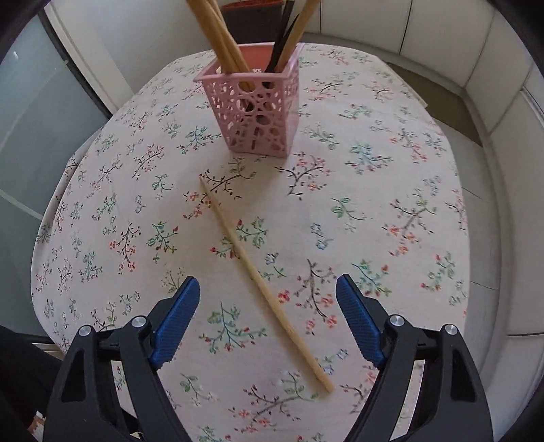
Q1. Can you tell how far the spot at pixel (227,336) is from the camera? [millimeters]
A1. 159 millimeters

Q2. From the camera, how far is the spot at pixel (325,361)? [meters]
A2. 0.144 meters

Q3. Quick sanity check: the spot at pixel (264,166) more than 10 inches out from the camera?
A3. No

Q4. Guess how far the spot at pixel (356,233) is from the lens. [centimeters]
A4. 17.9 centimeters

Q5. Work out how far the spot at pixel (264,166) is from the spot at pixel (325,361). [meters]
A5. 0.195 meters

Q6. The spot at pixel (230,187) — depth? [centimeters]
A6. 20.8 centimeters

